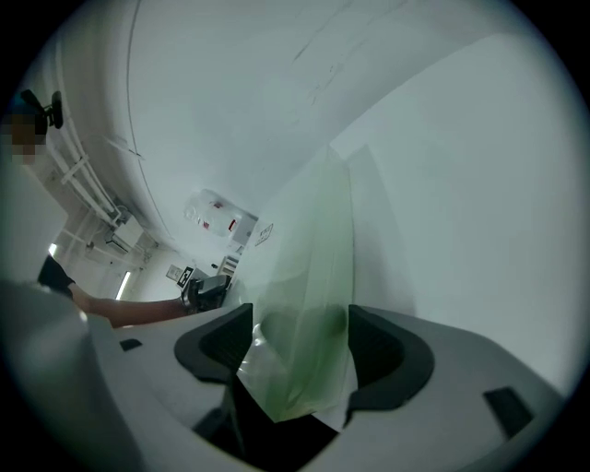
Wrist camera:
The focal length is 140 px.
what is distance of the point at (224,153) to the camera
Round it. 29 inches.
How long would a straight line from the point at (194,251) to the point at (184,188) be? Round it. 97 inches.
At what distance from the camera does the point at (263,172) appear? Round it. 32 inches.
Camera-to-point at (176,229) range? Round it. 80 inches.
